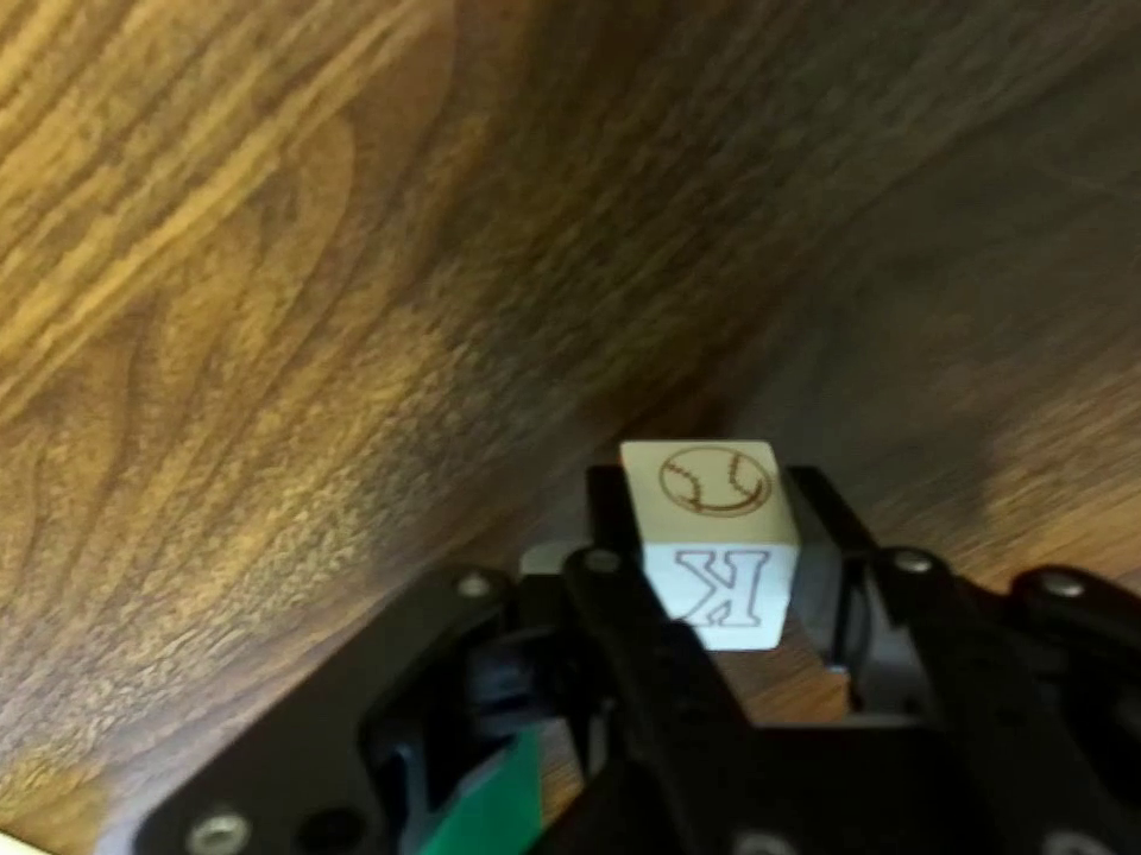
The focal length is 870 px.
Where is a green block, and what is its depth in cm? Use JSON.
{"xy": [500, 800], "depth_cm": 20.4}
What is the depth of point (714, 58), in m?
0.150
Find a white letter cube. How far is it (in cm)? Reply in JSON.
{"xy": [716, 539], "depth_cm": 15.1}
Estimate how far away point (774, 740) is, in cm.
9.4
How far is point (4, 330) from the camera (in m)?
0.171
